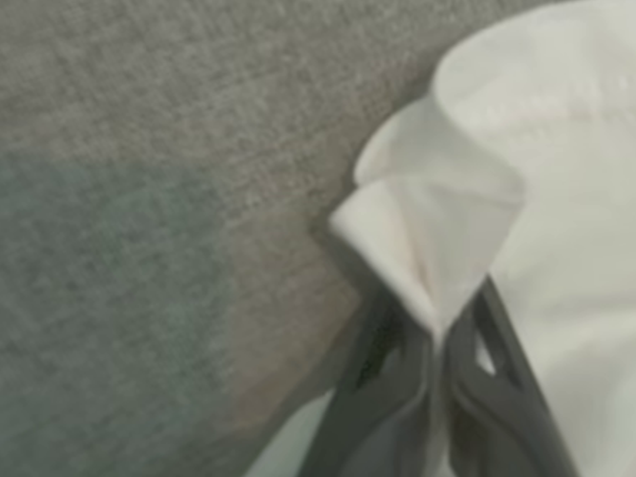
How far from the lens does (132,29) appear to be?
0.09 metres

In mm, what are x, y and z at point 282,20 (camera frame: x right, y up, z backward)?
(-4, 27, -90)

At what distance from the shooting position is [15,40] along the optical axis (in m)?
0.08

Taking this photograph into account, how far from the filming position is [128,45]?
0.09m

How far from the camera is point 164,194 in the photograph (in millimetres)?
85

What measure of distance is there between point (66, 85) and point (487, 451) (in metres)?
0.06

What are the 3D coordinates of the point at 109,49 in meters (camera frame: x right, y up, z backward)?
(-0.024, 0.022, -0.085)

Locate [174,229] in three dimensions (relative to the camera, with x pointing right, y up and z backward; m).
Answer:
(-0.016, 0.001, -0.085)

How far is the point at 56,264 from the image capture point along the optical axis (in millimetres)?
82

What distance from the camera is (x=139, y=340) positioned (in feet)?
0.27

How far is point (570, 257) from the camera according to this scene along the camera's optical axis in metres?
0.10

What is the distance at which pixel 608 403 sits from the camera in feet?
0.31

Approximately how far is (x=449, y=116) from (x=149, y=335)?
46 mm

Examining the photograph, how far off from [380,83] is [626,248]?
0.04 metres

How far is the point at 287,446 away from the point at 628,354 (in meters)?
0.05

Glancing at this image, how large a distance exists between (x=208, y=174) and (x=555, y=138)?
0.05 meters

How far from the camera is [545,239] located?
0.314ft

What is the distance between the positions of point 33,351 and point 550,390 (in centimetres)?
6.6
